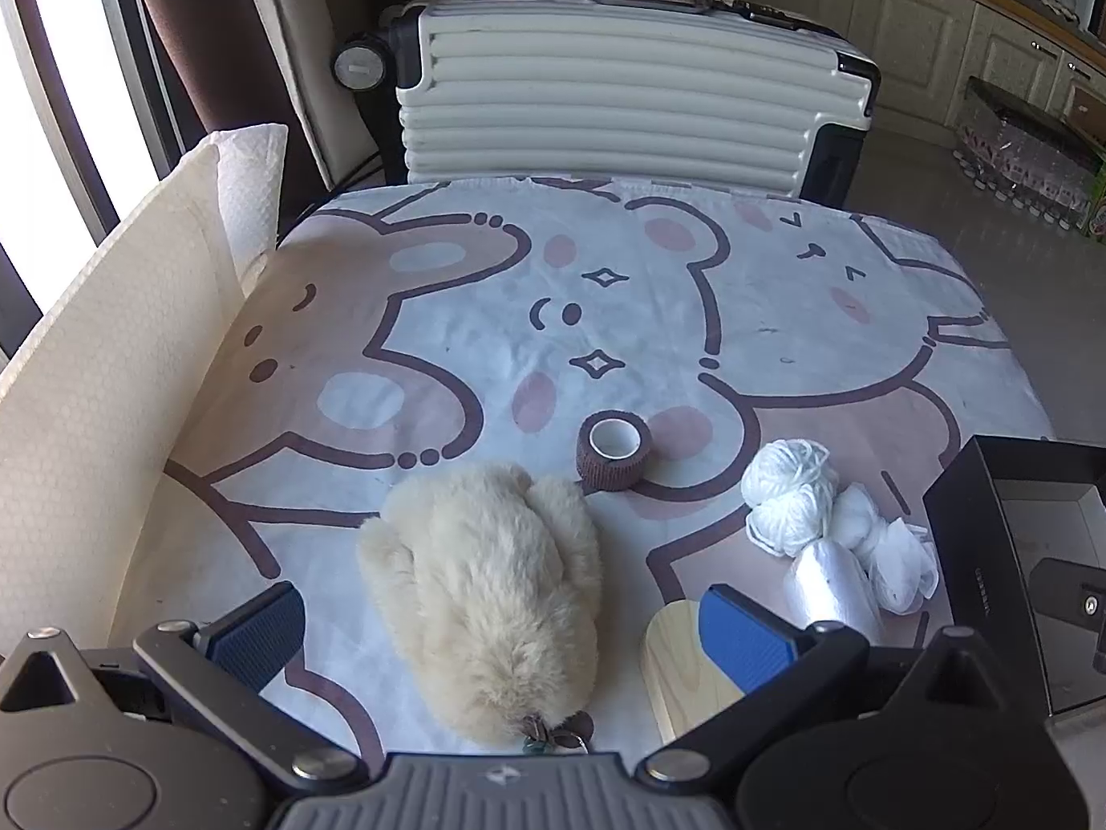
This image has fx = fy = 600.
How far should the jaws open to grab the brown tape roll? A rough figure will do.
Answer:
About 4 cm
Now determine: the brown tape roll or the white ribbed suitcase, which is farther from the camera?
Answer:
The white ribbed suitcase
